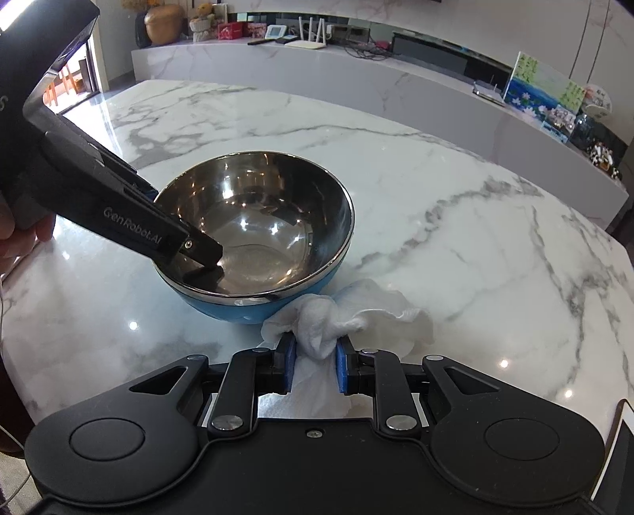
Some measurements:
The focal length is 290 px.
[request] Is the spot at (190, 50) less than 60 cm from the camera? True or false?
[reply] false
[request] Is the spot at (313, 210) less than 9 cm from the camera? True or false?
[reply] false
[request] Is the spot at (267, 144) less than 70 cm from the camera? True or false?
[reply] true
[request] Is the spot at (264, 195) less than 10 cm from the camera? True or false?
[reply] false
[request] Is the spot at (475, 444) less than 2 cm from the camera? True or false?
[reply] false
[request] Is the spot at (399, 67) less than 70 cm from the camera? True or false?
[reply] false
